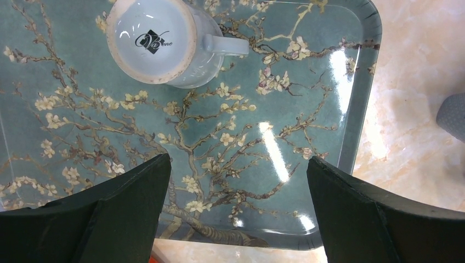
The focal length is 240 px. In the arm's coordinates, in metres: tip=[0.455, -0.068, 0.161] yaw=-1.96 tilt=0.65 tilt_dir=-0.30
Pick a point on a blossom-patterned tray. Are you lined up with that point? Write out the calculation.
Blossom-patterned tray: pixel (241, 129)
Where the gripper would land if lowered vertically: (243, 123)
Offset right in the picture ≈ -0.002 m
Offset up in the picture ≈ -0.007 m
Picture right, in the arm's axes = (cos(yaw), sin(yaw)) = (cos(-1.96), sin(-1.96)) = (-0.379, -0.925)
Picture up, in the arm's axes = (-sin(yaw), cos(yaw)) = (0.925, -0.379)
Move = offset right · picture right + offset up · picture up = -0.002 · (-0.379, -0.925) + (-0.007) · (0.925, -0.379) = (-0.006, 0.005) m
New position = tip + move = (0.455, -0.068) + (-0.006, 0.005) = (0.449, -0.063) m
Distance to move = √((-0.006)² + 0.005²) = 0.008 m
Lined up (within 0.02 m)? 0.008 < 0.02, so yes
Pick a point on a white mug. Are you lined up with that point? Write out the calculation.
White mug: pixel (168, 45)
Where the gripper would land if lowered vertically: (243, 123)
Offset right in the picture ≈ -0.054 m
Offset up in the picture ≈ 0.075 m
Picture right, in the arm's axes = (cos(yaw), sin(yaw)) = (cos(-1.96), sin(-1.96)) = (-0.379, -0.925)
Picture up, in the arm's axes = (-sin(yaw), cos(yaw)) = (0.925, -0.379)
Move = offset right · picture right + offset up · picture up = -0.054 · (-0.379, -0.925) + 0.075 · (0.925, -0.379) = (0.090, 0.022) m
New position = tip + move = (0.455, -0.068) + (0.090, 0.022) = (0.545, -0.046) m
Distance to move = √(0.090² + 0.022²) = 0.093 m
Lined up (within 0.02 m)? 0.093 ≥ 0.02, so no
